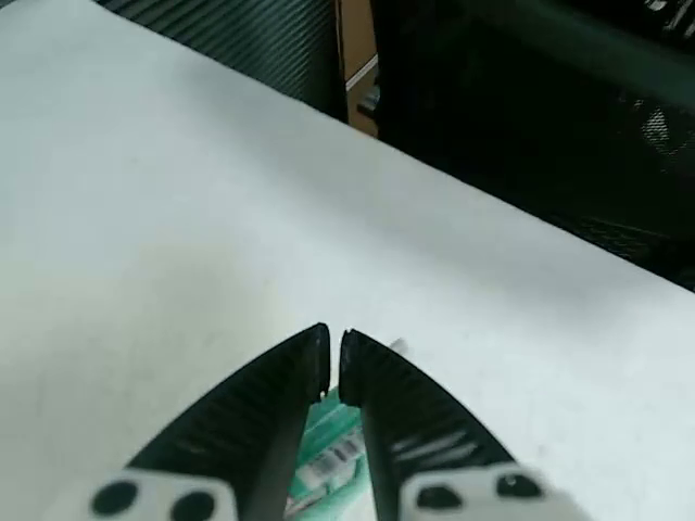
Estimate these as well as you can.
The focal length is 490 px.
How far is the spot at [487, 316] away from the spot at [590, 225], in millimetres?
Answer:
~206 millimetres
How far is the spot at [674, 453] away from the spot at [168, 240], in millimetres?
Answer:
~431 millimetres
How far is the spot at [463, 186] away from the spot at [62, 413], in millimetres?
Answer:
~379 millimetres
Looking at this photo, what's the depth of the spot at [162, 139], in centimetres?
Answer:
The depth is 47.8 centimetres.
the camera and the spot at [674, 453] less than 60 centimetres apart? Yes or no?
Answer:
Yes
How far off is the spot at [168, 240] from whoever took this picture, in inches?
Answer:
Somewhere near 16.6 inches.
